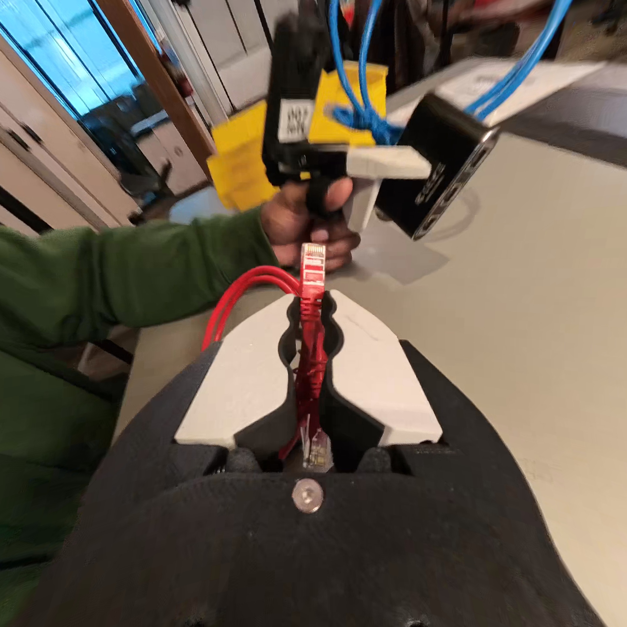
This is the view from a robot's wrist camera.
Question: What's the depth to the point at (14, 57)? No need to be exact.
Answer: Approx. 2.54 metres

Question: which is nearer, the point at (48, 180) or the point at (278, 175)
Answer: The point at (278, 175)

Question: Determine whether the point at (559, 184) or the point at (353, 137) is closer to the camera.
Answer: The point at (559, 184)

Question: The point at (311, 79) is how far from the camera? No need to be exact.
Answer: Approx. 0.23 metres

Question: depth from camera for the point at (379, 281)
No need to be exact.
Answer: Approx. 0.27 metres

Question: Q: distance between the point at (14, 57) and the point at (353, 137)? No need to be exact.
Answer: Approx. 4.26 metres

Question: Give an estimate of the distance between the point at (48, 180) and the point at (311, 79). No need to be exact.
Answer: Approx. 3.33 metres

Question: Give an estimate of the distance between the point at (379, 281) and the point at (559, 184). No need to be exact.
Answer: Approx. 0.21 metres

